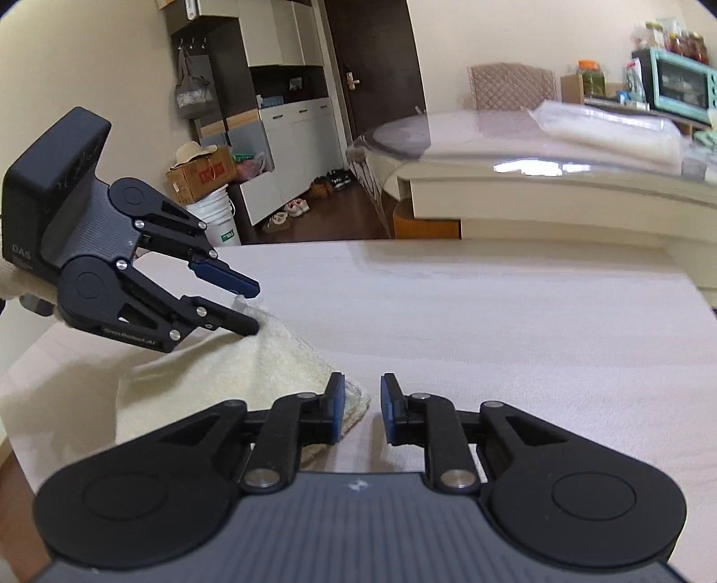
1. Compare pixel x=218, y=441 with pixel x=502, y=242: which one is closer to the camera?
pixel x=218, y=441
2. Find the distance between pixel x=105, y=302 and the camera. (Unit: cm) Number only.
15.1
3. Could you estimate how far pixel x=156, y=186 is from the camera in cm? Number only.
170.8
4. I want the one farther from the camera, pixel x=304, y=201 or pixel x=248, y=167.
pixel x=304, y=201
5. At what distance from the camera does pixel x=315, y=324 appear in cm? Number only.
24.9
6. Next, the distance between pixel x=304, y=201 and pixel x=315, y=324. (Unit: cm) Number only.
245.0
